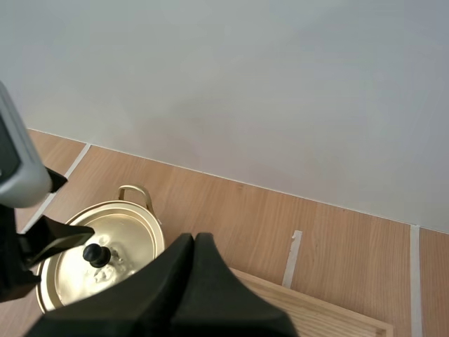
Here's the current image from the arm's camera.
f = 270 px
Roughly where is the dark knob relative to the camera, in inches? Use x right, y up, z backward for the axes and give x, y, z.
(-6.3, -4.0, -13.1)
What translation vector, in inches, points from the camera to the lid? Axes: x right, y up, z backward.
(-5.3, -3.8, -14.5)
